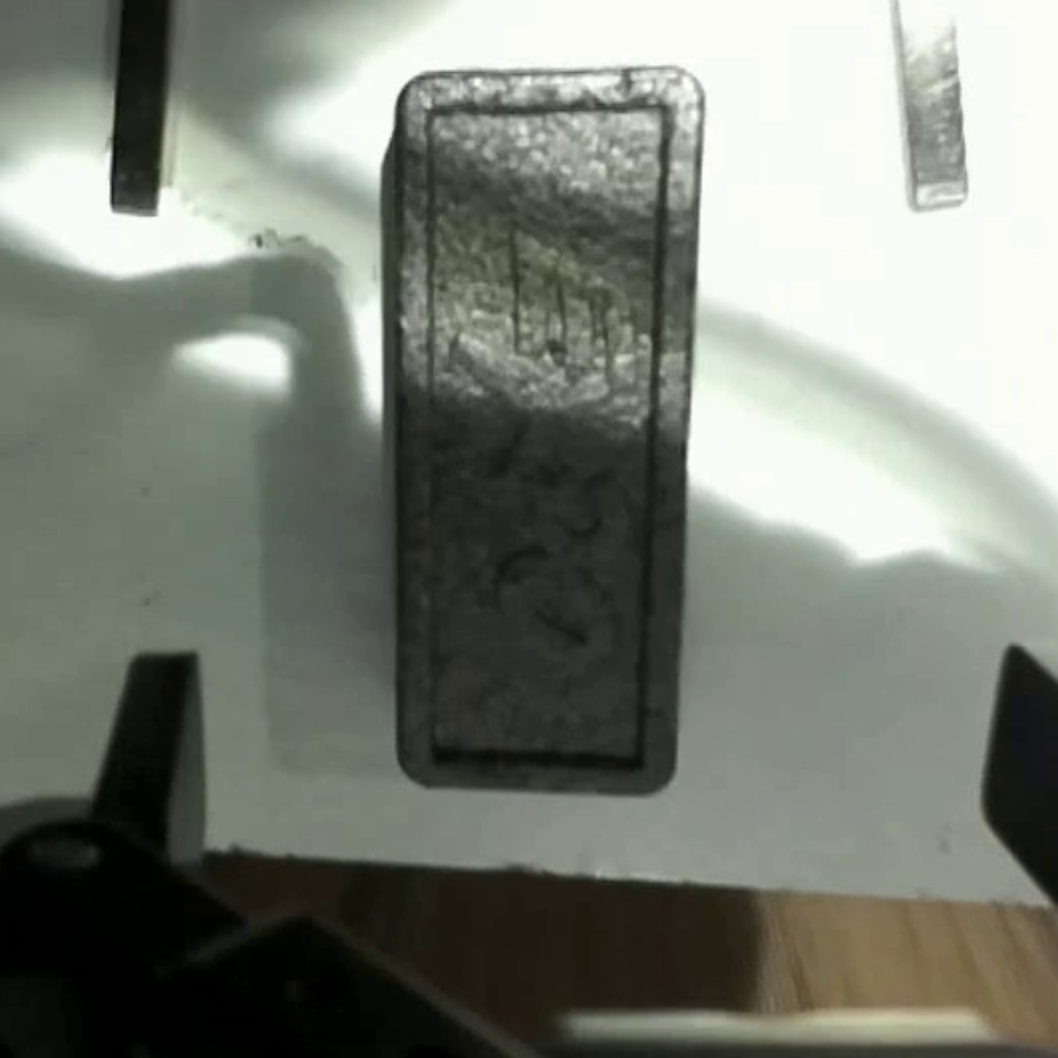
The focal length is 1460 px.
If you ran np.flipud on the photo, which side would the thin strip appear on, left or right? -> Left.
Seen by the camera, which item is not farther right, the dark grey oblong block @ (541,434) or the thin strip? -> The thin strip.
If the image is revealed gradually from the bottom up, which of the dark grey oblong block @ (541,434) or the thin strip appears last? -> The thin strip.
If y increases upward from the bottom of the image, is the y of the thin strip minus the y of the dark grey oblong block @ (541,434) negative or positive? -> Positive.
